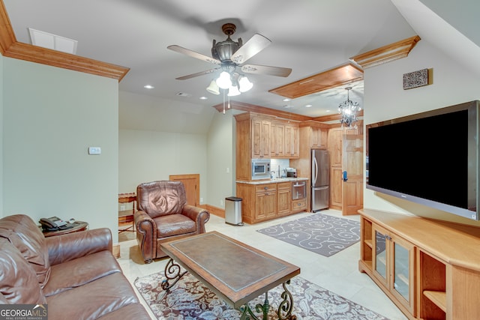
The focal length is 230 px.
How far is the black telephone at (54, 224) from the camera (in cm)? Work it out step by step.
Edges: (41, 225), (66, 221)
Actual span across the line of sight ≈ 29.8 cm
Span in pixels = √((66 - 41)² + (225 - 221)²) = 25 px
Depth = focal length × actual span / span in pixels = 230 × 29.8 / 25 = 274.2 cm
